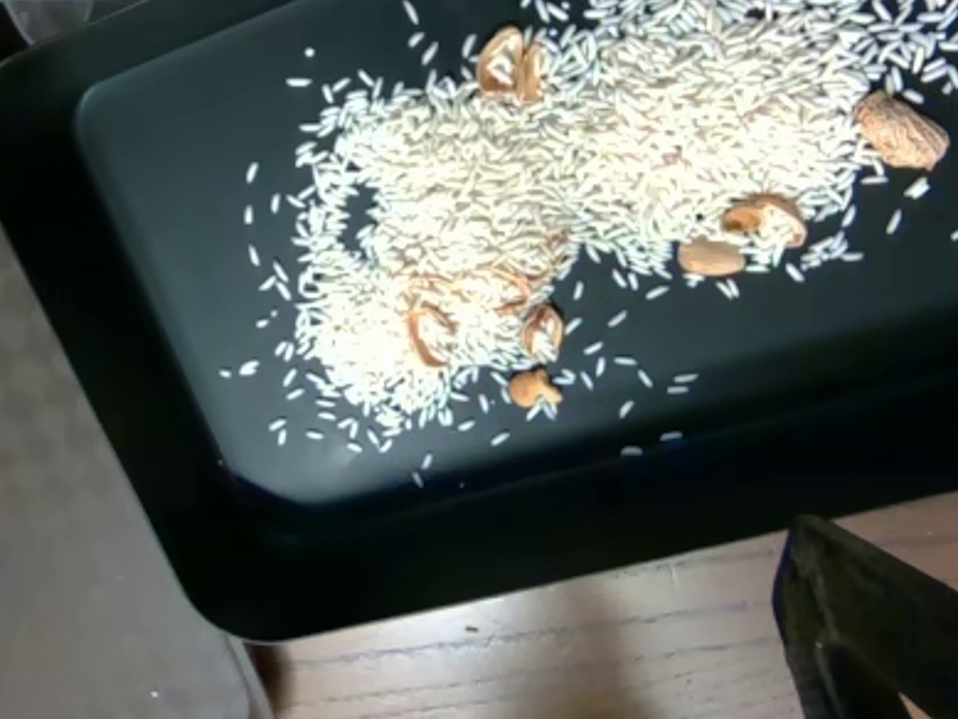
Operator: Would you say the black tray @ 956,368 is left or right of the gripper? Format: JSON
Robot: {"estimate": "right"}
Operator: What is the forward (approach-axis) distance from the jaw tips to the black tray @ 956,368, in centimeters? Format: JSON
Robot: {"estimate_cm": 13.4}
